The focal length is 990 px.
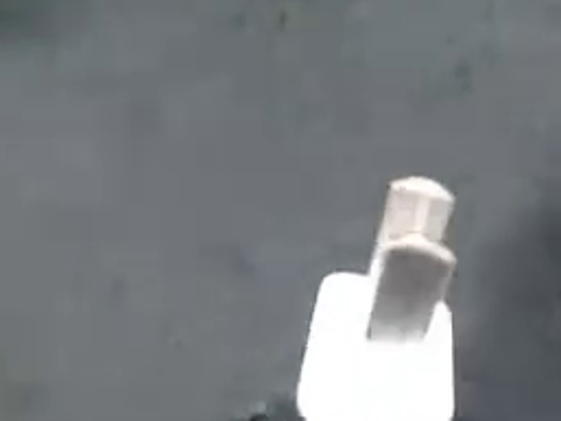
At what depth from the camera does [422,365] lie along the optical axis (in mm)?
107

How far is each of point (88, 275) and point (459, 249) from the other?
0.05 m

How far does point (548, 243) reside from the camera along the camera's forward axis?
139mm

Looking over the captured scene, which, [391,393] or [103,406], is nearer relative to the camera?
[391,393]

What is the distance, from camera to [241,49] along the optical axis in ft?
0.45

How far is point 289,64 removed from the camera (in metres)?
0.14

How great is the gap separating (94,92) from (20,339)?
4.0 centimetres

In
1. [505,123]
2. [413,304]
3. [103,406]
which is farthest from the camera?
[103,406]

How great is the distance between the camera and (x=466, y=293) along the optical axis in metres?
0.14

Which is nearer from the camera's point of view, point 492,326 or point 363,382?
point 363,382

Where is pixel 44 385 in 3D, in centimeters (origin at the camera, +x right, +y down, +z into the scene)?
(-3.6, 2.7, 15.6)

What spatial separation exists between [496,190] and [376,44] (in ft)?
0.09

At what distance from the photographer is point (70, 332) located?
152 millimetres

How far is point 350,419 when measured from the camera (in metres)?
0.11

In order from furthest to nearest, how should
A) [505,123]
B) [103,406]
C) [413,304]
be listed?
[103,406]
[505,123]
[413,304]

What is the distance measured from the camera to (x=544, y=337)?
14.4 cm

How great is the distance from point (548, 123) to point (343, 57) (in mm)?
29

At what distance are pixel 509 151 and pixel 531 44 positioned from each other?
0.58 inches

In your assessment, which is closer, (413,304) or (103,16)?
(413,304)

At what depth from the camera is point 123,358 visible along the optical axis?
6.01 inches

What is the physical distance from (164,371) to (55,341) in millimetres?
17

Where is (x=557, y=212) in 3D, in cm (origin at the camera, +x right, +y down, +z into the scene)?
(3.9, 0.0, 13.8)

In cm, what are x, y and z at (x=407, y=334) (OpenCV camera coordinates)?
(1.3, 1.3, 10.2)
